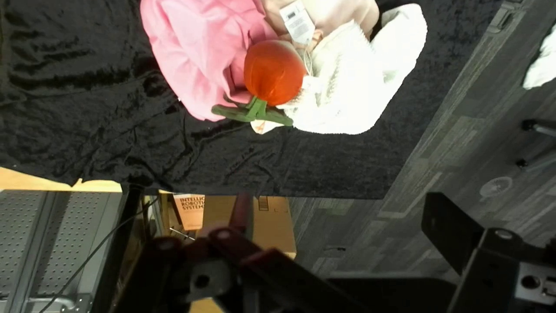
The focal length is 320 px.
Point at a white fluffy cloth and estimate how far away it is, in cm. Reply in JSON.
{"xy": [362, 68], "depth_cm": 39.5}
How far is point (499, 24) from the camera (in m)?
1.417
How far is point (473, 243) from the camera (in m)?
0.121
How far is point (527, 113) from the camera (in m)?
1.820
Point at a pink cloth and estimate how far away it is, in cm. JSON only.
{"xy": [203, 31], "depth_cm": 40.4}
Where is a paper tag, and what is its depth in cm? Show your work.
Pixel: (300, 26)
Edges: (287, 29), (310, 18)
Span in the image = sqrt((310 - 287)^2 + (29 - 18)^2) = 25 px
Actual span: about 3.2 cm
Distance = focal length * actual span / span in the image = 320 * 3.2 / 25 = 41.0 cm
